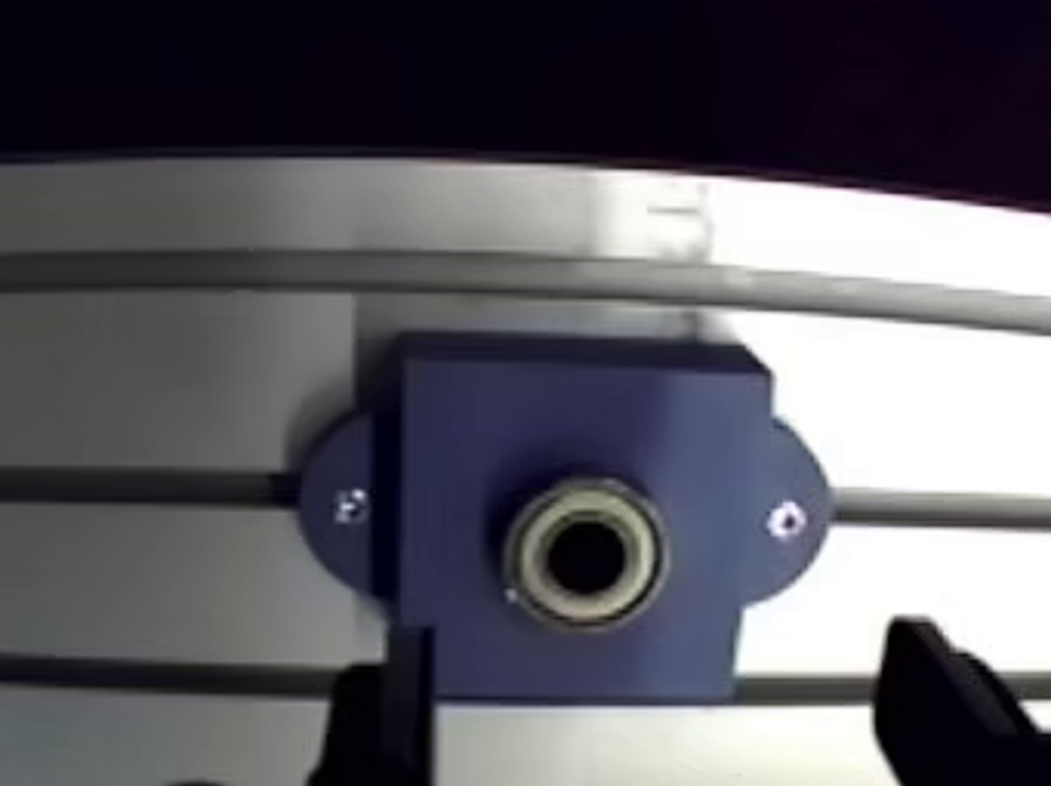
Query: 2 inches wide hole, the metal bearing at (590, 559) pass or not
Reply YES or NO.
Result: YES
